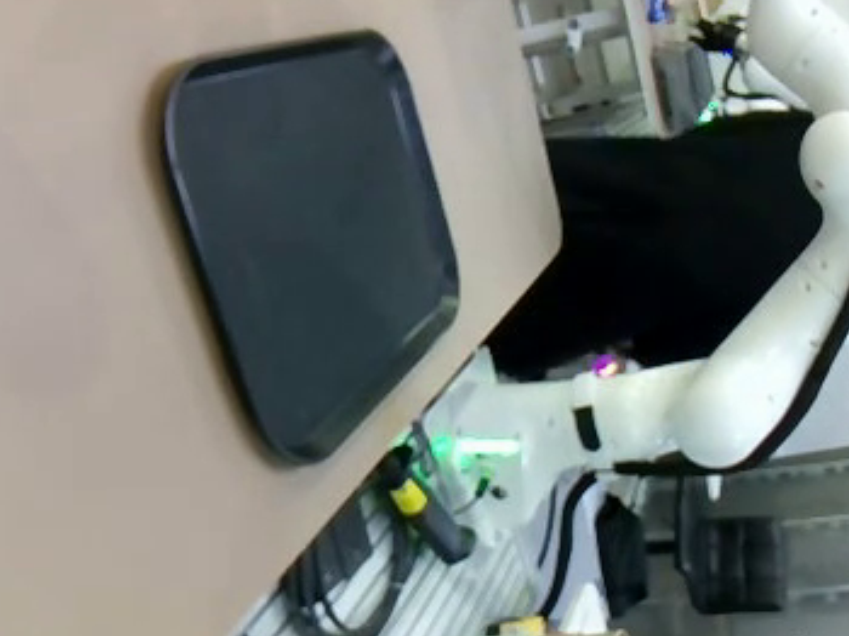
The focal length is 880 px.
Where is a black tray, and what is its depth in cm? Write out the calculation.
Position in the image: (297, 159)
Edge pixels: (267, 50), (365, 416)
Span in the image = √((365 − 267)² + (416 − 50)²) = 379 px
Real span ≈ 26.4 cm
Distance from the camera = focal length × real span ÷ span in the image = 880 × 26.4 ÷ 379 = 61.3 cm
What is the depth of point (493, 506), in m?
1.100
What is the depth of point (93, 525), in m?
0.390
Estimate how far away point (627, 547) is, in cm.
273.1
